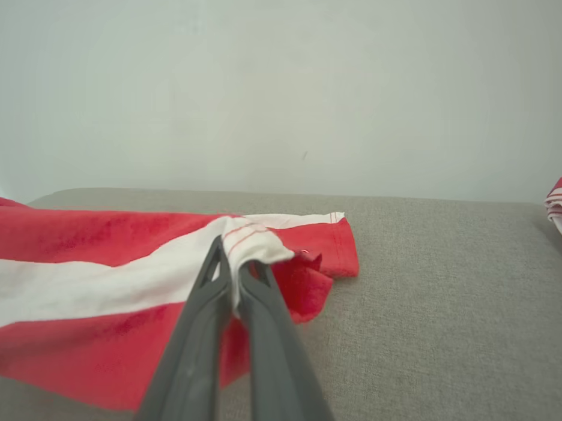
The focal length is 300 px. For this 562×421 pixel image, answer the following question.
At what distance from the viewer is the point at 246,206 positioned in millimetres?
425

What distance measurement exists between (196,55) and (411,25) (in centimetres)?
36.1

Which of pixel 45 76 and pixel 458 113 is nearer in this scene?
pixel 458 113

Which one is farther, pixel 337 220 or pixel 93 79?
pixel 93 79

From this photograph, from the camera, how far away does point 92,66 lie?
624mm

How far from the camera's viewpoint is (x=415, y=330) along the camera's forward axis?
0.216 meters

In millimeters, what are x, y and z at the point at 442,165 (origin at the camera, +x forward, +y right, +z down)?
(534, 270, -75)

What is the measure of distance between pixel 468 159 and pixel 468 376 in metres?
0.426

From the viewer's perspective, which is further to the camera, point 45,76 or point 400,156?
point 45,76

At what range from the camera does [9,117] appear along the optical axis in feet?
2.496

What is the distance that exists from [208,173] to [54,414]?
1.798 feet

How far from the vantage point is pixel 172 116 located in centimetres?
62.7

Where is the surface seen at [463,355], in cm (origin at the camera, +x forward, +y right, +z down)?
(19.7, 12.0, 9.6)

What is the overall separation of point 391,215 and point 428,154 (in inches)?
9.04

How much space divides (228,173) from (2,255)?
51.2 centimetres

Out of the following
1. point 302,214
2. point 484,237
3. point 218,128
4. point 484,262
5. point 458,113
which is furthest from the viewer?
point 218,128

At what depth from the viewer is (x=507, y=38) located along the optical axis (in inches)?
17.31

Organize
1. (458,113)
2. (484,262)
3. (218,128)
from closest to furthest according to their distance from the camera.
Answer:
(484,262)
(458,113)
(218,128)

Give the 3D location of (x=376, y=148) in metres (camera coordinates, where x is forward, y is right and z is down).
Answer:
(0.549, 0.166, -0.108)

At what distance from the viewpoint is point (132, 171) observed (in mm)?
727

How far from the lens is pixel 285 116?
1.856 ft

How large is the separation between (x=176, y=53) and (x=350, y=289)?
1.805 feet

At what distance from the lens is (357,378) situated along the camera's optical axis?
187 mm
